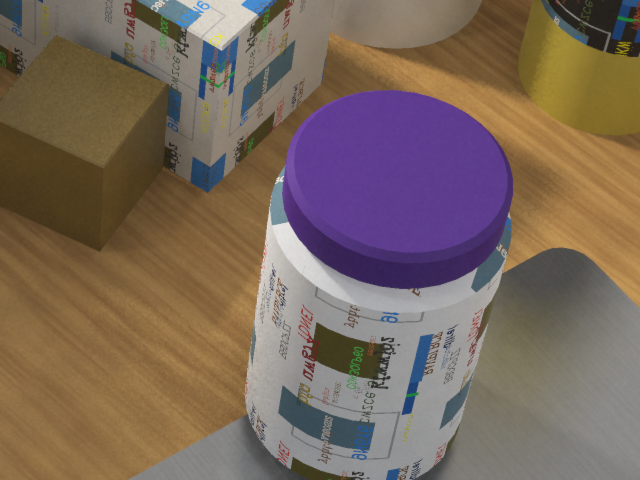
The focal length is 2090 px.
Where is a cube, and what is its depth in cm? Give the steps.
Pixel: (80, 141)
Edge pixels: (40, 223), (114, 61)
Apparent span = √((114 − 40)² + (223 − 61)²) = 178 px
Real span ≈ 5.9 cm
Depth = focal length × real span / apparent span = 2090 × 5.9 / 178 = 69.3 cm
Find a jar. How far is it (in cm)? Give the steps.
Pixel: (376, 286)
Edge pixels: (261, 272), (492, 303)
Apparent span = √((492 − 261)² + (303 − 272)²) = 233 px
Real span ≈ 6.6 cm
Depth = focal length × real span / apparent span = 2090 × 6.6 / 233 = 59.2 cm
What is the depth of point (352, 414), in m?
0.601
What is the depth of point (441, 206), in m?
0.563
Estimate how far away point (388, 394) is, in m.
0.593
